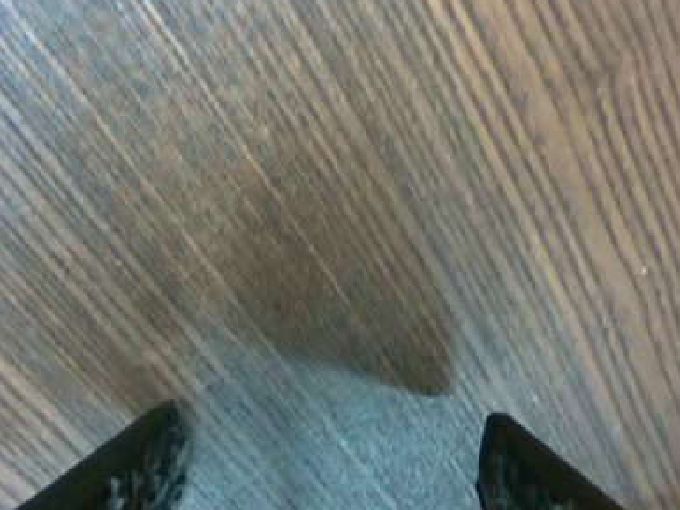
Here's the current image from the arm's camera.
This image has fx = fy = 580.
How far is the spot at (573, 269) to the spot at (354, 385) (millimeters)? 45
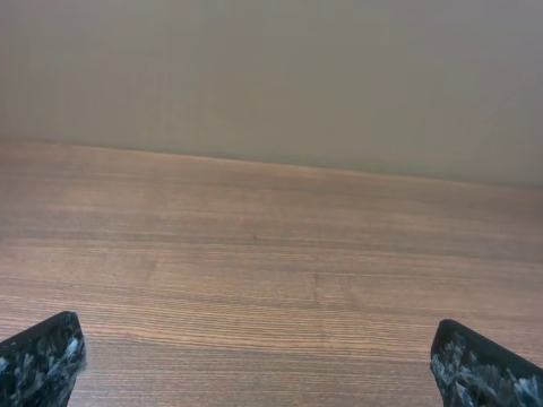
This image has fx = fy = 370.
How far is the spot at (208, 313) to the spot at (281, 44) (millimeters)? 411
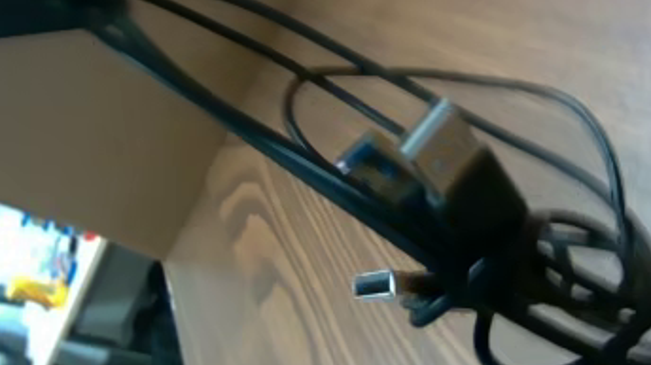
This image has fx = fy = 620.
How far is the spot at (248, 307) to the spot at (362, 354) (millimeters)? 206
